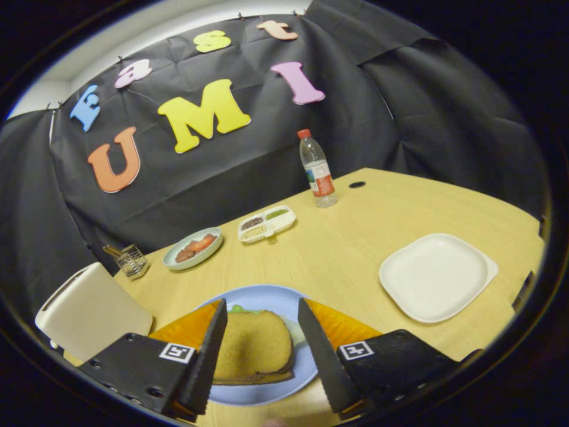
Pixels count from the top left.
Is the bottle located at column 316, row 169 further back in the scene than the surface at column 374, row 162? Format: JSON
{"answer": false}
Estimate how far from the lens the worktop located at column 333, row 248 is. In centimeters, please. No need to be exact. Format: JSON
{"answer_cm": 33}
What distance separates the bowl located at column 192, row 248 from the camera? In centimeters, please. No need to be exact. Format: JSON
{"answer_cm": 50}
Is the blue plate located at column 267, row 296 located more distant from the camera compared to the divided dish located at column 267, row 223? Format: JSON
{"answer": false}
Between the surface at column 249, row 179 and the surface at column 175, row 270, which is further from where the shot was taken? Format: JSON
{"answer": "surface at column 249, row 179"}
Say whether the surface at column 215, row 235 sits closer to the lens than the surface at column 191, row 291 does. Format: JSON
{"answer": false}
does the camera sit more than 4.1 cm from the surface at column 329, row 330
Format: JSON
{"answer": true}
